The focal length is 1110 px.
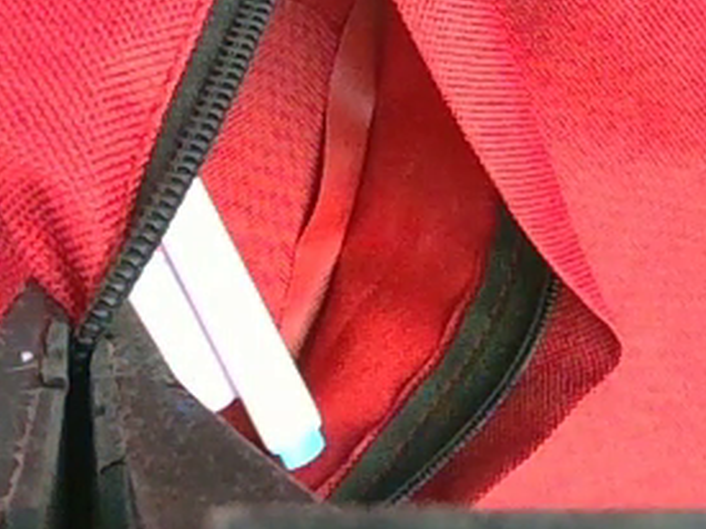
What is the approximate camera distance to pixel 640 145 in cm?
25.0

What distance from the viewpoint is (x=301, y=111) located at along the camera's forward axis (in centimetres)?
24.5

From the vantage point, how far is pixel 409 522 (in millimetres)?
36

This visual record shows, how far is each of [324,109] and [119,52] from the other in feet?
0.387

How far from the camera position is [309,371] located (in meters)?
0.249

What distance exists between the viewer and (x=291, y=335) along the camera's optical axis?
253 mm

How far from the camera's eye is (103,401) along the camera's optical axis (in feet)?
0.326

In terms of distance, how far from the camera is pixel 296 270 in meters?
0.255

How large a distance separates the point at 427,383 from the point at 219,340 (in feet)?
0.140

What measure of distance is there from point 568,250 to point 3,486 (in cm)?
14.1

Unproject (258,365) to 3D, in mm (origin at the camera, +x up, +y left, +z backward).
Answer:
(-21, 20, -233)

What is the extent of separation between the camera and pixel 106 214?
125 mm

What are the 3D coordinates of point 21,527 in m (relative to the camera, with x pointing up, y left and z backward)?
(-0.017, 0.022, -0.072)

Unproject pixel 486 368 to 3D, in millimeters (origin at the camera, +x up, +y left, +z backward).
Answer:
(-20, -25, -232)

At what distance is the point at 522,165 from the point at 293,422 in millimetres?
75

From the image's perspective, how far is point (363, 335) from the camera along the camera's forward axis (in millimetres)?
246

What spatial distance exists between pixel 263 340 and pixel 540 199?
67 mm
